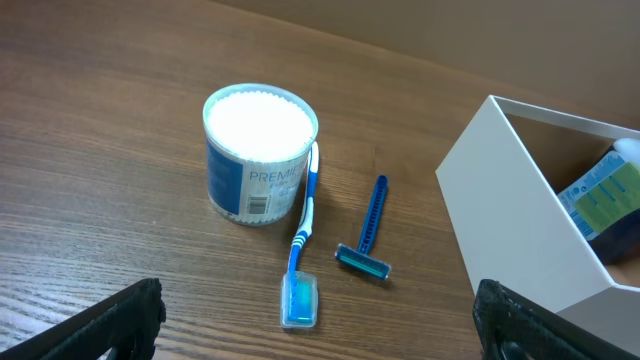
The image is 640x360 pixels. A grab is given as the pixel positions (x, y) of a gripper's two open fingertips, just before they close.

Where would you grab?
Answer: [[315, 246], [403, 288]]

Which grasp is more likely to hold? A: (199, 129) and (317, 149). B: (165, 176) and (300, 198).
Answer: A

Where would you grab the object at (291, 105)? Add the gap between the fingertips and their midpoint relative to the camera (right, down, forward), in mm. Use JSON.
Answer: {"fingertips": [[197, 141], [316, 159]], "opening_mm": 90, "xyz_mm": [-47, -23, 247]}

